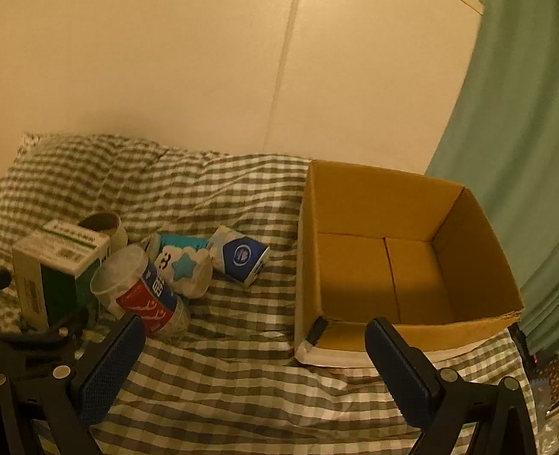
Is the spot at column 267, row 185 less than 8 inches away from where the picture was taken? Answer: no
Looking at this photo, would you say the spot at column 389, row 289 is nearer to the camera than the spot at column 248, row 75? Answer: yes
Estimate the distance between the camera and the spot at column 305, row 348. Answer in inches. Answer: about 7.3 inches
